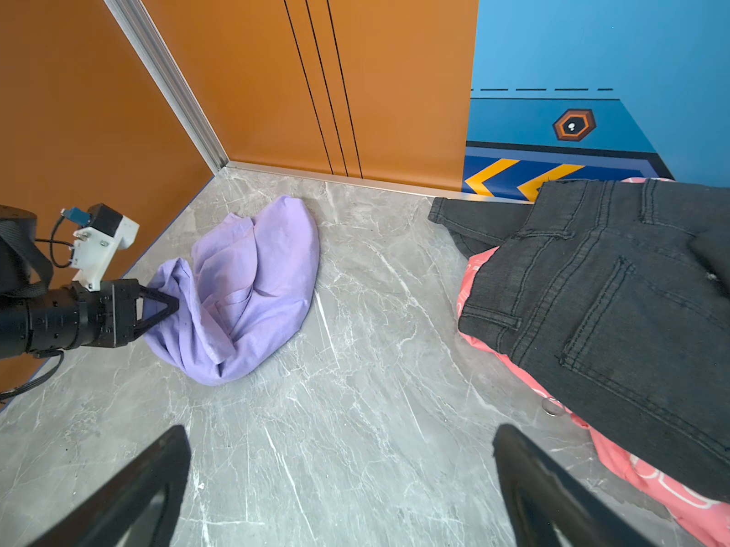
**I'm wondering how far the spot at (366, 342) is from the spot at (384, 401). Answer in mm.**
Around 75 mm

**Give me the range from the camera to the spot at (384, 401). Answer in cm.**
Around 37.7 cm

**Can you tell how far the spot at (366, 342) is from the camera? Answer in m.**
Around 0.422 m

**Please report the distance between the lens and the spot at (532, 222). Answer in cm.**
Around 41.8 cm

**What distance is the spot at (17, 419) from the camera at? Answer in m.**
Around 0.442 m

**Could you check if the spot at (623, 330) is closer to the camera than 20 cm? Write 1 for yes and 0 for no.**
0

